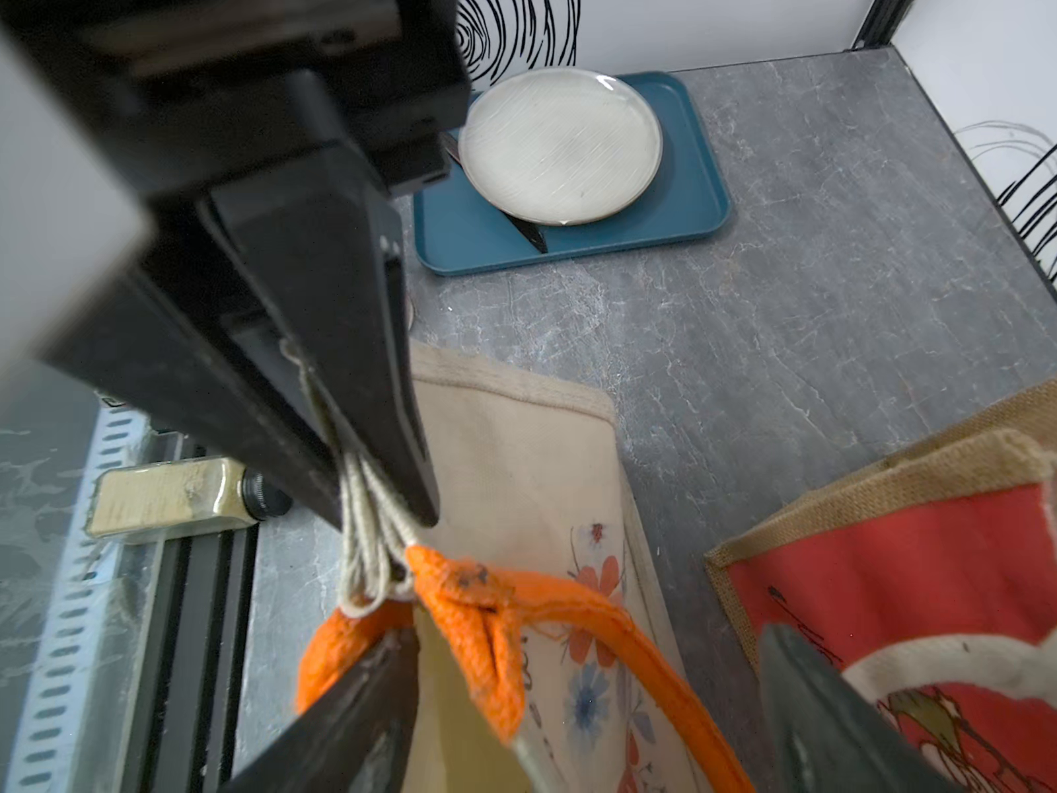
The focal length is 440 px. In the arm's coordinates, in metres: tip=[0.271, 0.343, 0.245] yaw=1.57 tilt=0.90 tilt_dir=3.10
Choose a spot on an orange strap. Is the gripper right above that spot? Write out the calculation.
Orange strap: at (480, 601)
Going straight down, the gripper lands at: (570, 625)
Offset right in the picture ≈ -0.022 m
Offset up in the picture ≈ 0.007 m
Picture right, in the arm's axes = (cos(yaw), sin(yaw)) = (cos(1.57), sin(1.57)) = (0.001, 1.000)
Picture up, in the arm's axes = (-sin(yaw), cos(yaw)) = (-1.000, 0.001)
Move = offset right · picture right + offset up · picture up = -0.022 · (0.001, 1.000) + 0.007 · (-1.000, 0.001) = (-0.007, -0.022) m
Target = tip + move = (0.271, 0.343) + (-0.007, -0.022) = (0.264, 0.321) m
Distance to move = √((-0.007)² + (-0.022)²) = 0.023 m
Lined up (within 0.02 m)? 0.023 ≥ 0.02, so no
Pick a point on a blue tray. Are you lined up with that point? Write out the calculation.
Blue tray: at (467, 238)
Going straight down, the gripper lands at: (570, 625)
Offset right in the picture ≈ -0.109 m
Offset up in the picture ≈ 0.312 m
Picture right, in the arm's axes = (cos(yaw), sin(yaw)) = (cos(1.57), sin(1.57)) = (0.001, 1.000)
Picture up, in the arm's axes = (-sin(yaw), cos(yaw)) = (-1.000, 0.001)
Move = offset right · picture right + offset up · picture up = -0.109 · (0.001, 1.000) + 0.312 · (-1.000, 0.001) = (-0.312, -0.109) m
Target = tip + move = (0.271, 0.343) + (-0.312, -0.109) = (-0.041, 0.234) m
Distance to move = √((-0.312)² + (-0.109)²) = 0.330 m
Lined up (within 0.02 m)? 0.330 ≥ 0.02, so no
